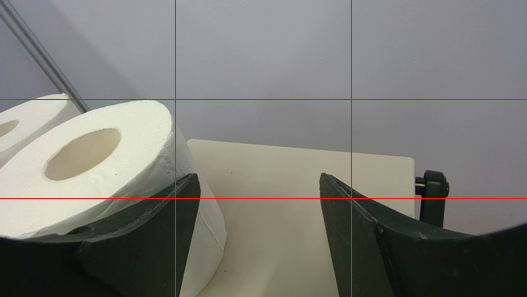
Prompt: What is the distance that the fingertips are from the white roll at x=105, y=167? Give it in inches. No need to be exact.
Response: Measured at the fingertips, my distance to the white roll at x=105, y=167 is 3 inches.

